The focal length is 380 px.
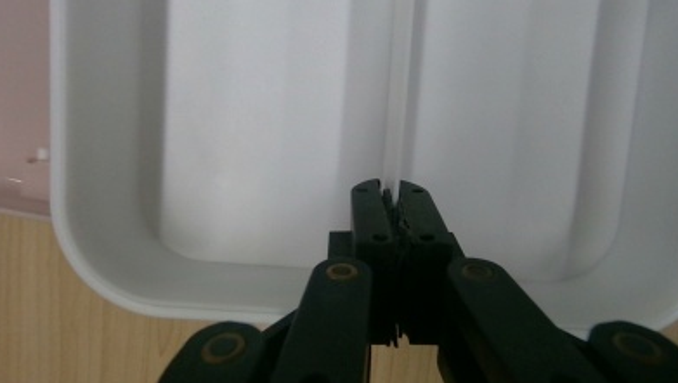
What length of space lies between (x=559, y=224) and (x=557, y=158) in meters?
0.033

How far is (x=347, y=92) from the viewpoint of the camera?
185 millimetres

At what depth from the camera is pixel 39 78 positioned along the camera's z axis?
224mm

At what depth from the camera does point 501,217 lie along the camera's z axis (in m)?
0.187

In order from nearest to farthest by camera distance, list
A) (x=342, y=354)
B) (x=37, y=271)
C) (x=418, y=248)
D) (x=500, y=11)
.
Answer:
(x=342, y=354), (x=418, y=248), (x=500, y=11), (x=37, y=271)

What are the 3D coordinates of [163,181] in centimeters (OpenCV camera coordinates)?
(-8.8, -0.5, 19.1)

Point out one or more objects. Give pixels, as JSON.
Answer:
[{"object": "white tray", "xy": [91, 243]}]

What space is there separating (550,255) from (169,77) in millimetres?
211

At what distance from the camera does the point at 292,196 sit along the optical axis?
0.190m

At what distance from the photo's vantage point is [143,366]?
0.285m

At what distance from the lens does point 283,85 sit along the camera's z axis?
7.37 inches

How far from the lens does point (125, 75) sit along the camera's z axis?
0.173m

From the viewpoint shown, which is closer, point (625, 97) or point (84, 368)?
point (625, 97)

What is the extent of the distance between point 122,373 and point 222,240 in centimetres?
18.3

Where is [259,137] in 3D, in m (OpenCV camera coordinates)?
(-0.040, -0.027, 0.190)

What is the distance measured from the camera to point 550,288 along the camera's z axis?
18.2cm

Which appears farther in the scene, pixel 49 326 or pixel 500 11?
pixel 49 326

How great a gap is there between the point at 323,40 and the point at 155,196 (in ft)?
0.374
